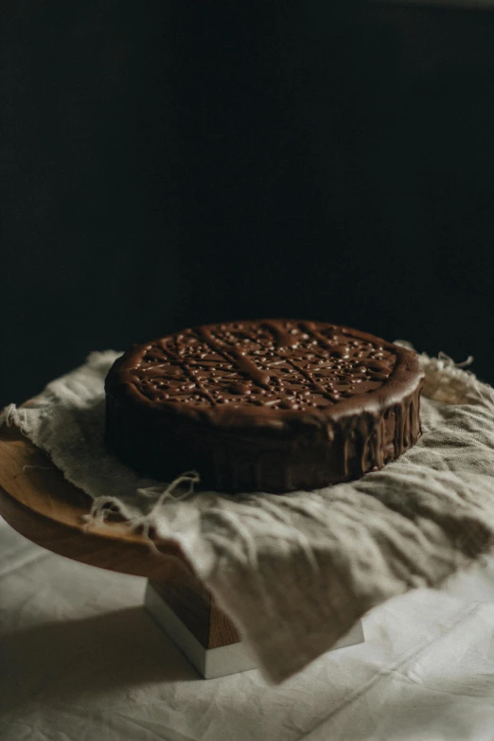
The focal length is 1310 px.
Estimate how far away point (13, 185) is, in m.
1.198
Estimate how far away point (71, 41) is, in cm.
119.3
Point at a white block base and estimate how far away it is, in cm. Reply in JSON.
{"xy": [221, 654], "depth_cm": 88.2}
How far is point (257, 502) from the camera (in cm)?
81.0
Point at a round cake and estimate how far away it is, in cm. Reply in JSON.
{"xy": [264, 404], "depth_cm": 83.3}
